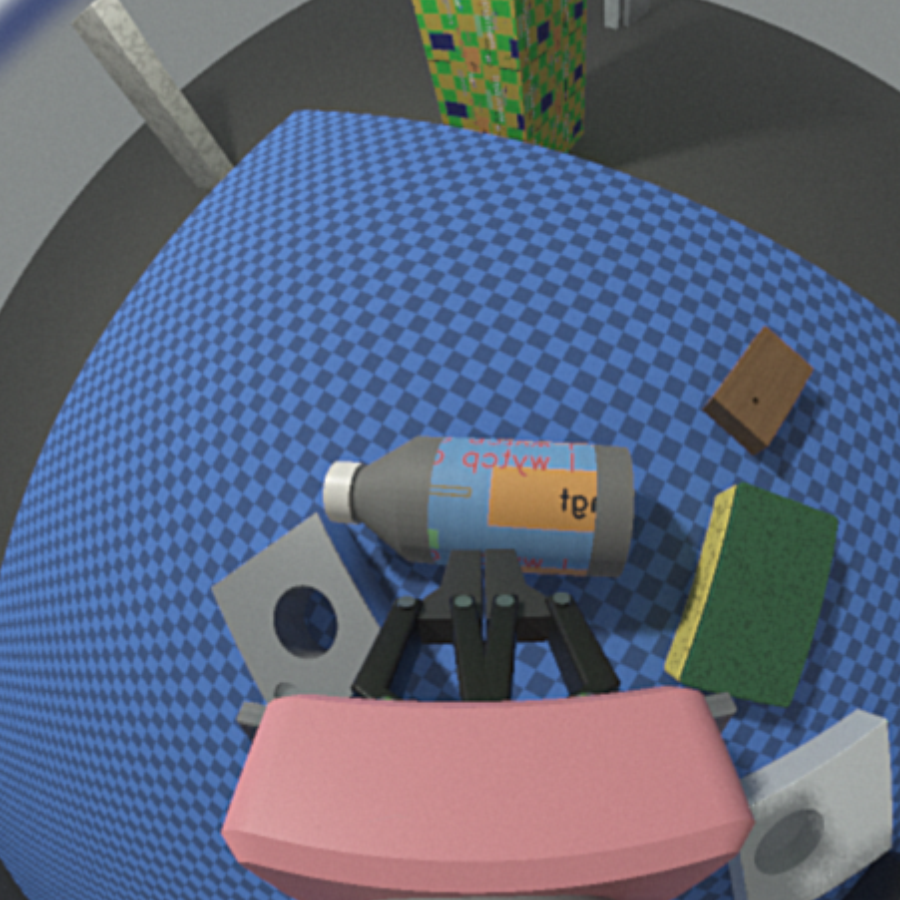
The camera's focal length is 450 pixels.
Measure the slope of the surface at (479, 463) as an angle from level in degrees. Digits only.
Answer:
25
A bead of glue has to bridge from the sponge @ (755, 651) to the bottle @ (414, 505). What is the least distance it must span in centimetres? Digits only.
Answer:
4
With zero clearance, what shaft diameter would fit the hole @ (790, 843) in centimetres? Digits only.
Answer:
4
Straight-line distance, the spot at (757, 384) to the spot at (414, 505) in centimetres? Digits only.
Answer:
19
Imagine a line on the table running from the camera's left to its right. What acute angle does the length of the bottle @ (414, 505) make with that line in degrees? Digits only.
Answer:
6
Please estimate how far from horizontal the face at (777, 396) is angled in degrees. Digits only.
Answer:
0
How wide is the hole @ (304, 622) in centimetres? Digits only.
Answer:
4
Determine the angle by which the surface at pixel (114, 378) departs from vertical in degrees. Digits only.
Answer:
90
